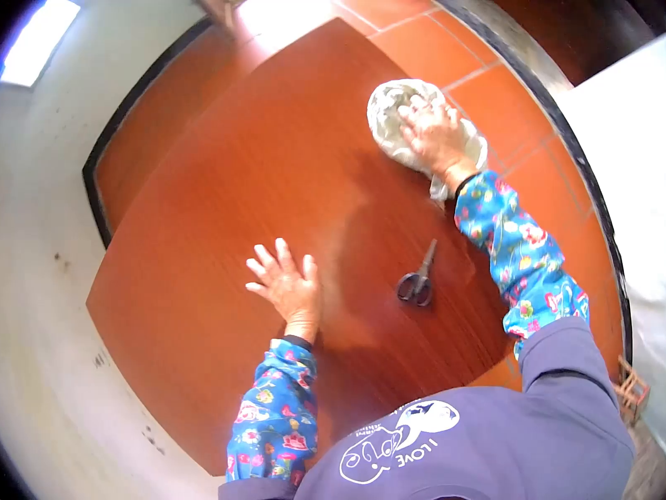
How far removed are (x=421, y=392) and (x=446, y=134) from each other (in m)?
0.48

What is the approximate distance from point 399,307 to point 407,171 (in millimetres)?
235

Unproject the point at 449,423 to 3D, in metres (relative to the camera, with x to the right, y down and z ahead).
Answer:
(0.111, 0.168, 0.188)

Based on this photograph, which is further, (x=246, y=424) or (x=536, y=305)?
(x=246, y=424)

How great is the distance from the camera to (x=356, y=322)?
17.75 inches

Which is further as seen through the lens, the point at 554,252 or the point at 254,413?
the point at 254,413

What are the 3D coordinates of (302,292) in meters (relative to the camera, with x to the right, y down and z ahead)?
(-0.050, 0.070, 0.420)

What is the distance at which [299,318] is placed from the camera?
42.1 cm

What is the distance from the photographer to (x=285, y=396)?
0.31m

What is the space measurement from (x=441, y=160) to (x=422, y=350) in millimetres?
333

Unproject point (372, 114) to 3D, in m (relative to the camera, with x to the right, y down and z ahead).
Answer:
(0.065, -0.234, 0.396)

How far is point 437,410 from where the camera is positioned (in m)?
0.22

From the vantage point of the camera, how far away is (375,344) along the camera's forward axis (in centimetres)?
44.9

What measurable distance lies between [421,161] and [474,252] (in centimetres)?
18.4

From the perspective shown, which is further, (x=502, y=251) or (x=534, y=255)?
(x=502, y=251)

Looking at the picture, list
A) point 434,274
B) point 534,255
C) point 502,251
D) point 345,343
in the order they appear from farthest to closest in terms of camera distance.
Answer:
point 345,343 → point 434,274 → point 502,251 → point 534,255

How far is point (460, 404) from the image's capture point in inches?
8.37

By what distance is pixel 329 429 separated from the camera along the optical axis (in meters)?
0.50

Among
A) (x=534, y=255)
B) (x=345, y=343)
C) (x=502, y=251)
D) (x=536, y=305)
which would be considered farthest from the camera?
(x=345, y=343)

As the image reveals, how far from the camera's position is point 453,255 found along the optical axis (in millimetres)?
410

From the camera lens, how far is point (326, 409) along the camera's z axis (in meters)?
0.49

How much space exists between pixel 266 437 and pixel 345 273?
293 millimetres

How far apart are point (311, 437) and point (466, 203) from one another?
379mm
